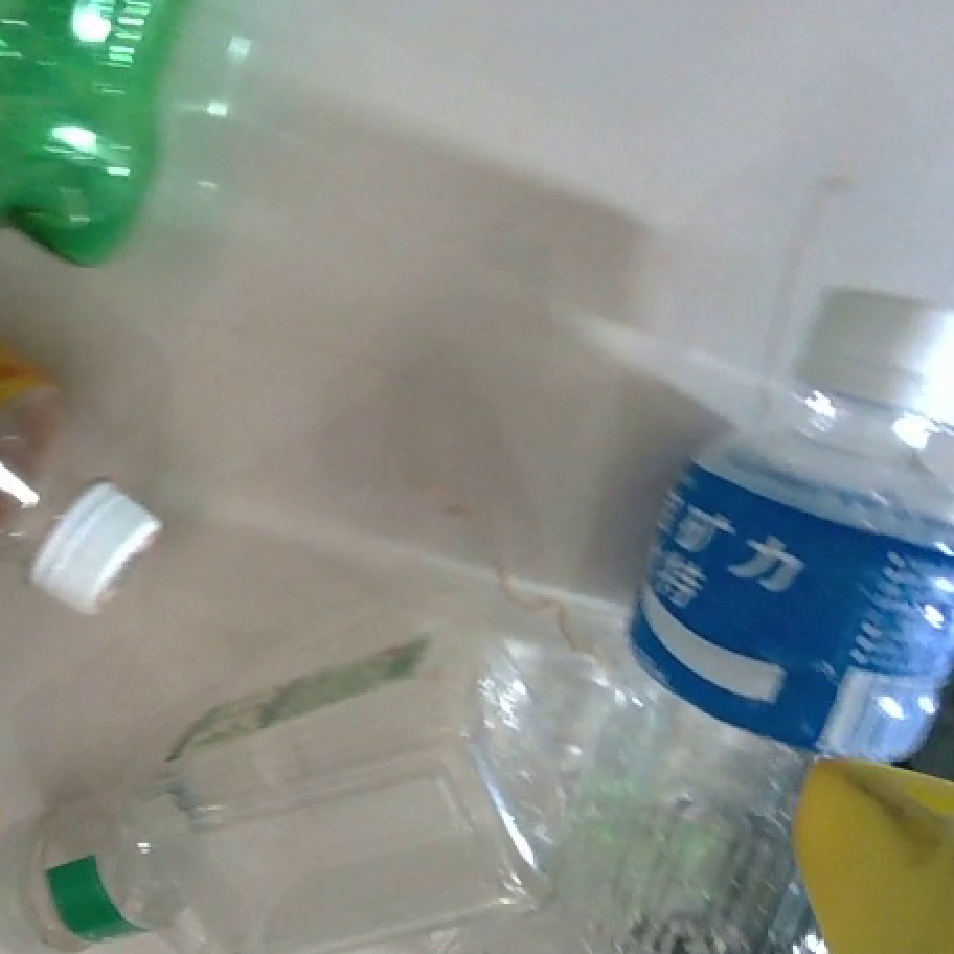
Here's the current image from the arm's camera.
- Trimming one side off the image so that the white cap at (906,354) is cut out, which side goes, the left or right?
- Right
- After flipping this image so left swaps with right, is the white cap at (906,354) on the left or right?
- Left
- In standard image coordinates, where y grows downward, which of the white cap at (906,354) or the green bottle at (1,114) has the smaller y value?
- The green bottle
